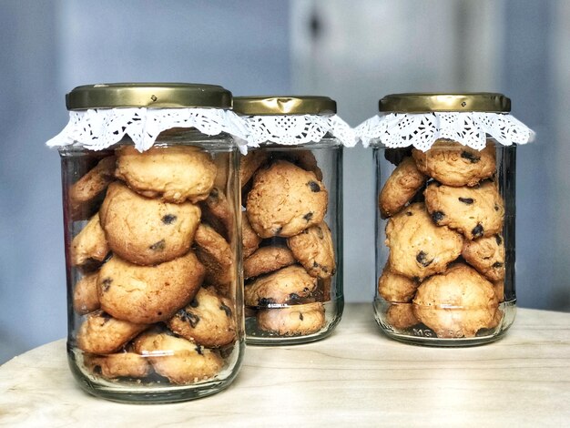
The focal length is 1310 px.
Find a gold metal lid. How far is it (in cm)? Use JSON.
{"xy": [147, 96], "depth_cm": 62.8}
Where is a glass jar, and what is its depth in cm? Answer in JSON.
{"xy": [152, 242], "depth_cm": 63.4}
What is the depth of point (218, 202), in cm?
66.8
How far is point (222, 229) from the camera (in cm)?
67.4
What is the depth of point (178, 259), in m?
0.644
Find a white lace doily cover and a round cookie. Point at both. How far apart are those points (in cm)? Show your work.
White lace doily cover: at (141, 126), depth ≈ 62.5 cm
Round cookie: at (148, 288), depth ≈ 63.6 cm
Gap in the image plane ≈ 7.8 cm
Depth gap = 63.6 - 62.5 = 1.1 cm
Distance = √(gap in the image plane² + depth gap²) = √(7.8² + 1.1²) = 7.9 cm
